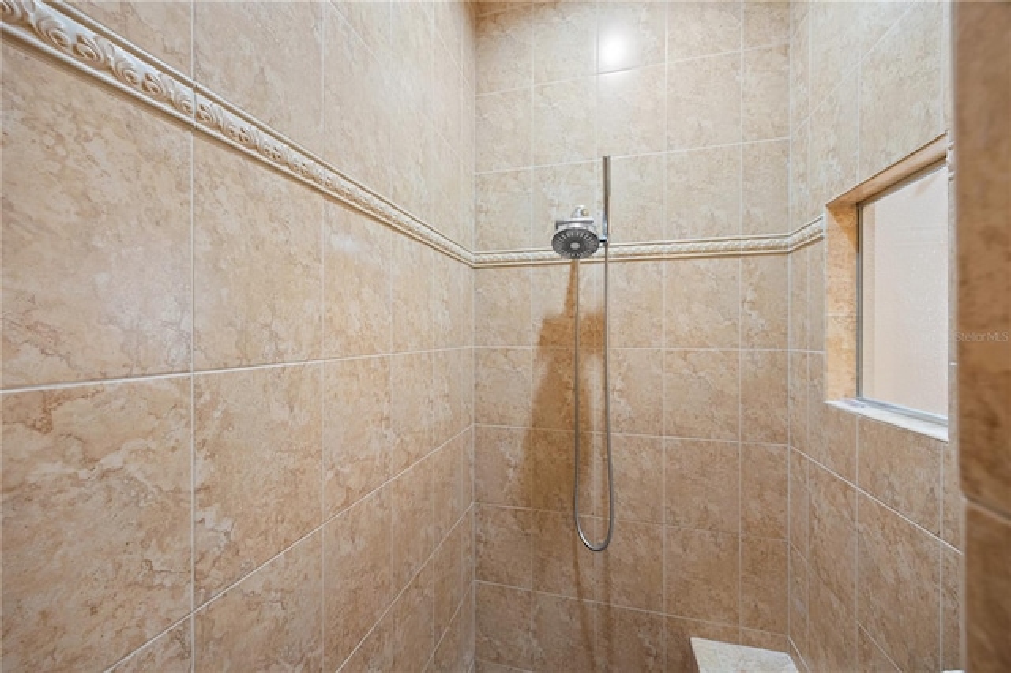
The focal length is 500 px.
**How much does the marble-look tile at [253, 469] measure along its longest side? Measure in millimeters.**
320mm.

